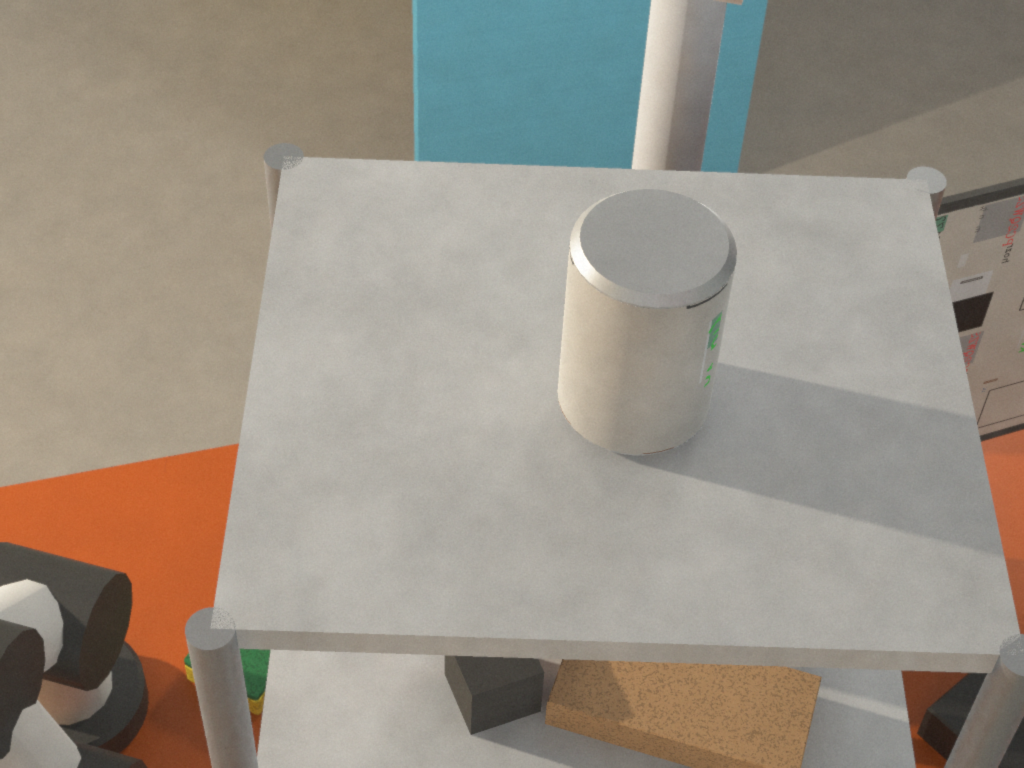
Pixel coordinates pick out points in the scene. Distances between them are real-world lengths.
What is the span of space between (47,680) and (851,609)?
72.3cm

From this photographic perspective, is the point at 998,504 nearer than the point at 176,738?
No

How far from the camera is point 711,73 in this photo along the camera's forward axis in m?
1.30

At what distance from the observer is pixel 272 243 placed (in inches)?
35.73

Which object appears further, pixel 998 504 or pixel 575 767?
pixel 998 504

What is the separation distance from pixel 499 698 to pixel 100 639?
1.527 feet

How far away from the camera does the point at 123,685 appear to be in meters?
1.38

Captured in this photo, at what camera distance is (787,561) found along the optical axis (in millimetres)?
785

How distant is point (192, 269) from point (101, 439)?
0.39m

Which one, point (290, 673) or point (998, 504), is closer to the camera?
point (290, 673)

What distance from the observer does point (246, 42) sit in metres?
3.38

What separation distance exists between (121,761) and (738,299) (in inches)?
23.76

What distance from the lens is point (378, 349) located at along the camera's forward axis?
86.1 centimetres

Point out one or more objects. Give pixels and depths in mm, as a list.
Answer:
- block (494, 689): 913 mm

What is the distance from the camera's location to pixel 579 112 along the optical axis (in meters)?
2.92

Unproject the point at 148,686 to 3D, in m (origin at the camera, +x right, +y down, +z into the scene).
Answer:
(-0.298, 0.248, 1.415)

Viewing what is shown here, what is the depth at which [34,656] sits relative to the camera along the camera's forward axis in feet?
3.82

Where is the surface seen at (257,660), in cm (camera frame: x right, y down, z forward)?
(-20.6, 22.4, 140.1)
